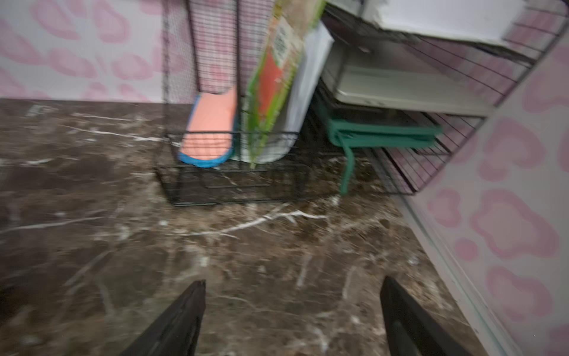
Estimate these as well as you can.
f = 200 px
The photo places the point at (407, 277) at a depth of 10.0 inches.
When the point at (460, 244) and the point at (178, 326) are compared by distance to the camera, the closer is the point at (178, 326).
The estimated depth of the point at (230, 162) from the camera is 13.5 inches.
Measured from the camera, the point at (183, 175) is 12.3 inches away.
